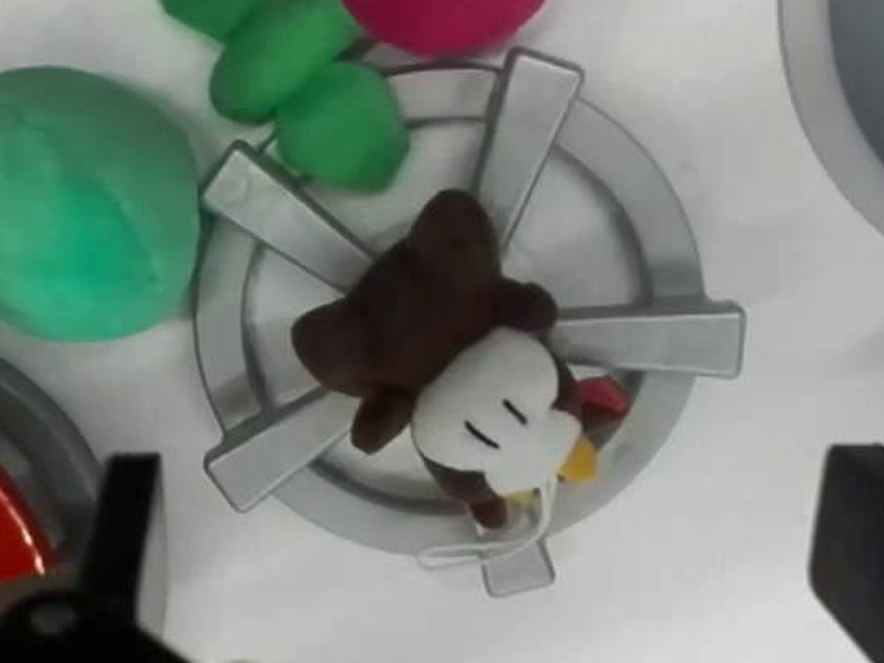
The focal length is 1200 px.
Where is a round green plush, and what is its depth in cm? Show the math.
Pixel: (66, 208)
Edges: (48, 339), (78, 69)
Size in pixels = √((78 − 48)² + (339 − 69)²) = 272 px
Real size ≈ 6.6 cm
Depth = focal length × real size ÷ size in pixels = 1200 × 6.6 ÷ 272 = 29.1 cm
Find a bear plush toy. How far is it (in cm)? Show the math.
Pixel: (419, 321)
Edges: (371, 264), (545, 490)
Size in pixels = √((545 − 371)² + (490 − 264)²) = 285 px
Real size ≈ 6.8 cm
Depth = focal length × real size ÷ size in pixels = 1200 × 6.8 ÷ 285 = 28.6 cm
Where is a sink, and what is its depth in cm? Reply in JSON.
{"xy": [804, 27], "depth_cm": 29.5}
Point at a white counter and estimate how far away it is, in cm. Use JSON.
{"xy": [706, 599], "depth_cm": 34.3}
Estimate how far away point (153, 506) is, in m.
0.14
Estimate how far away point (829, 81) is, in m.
0.30
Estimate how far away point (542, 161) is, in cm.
29.3
